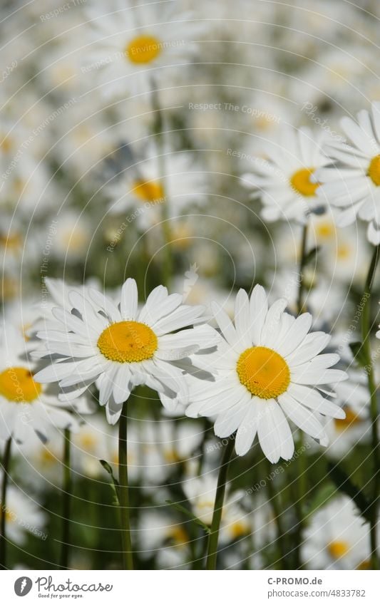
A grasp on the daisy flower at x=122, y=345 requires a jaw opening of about 56 mm.
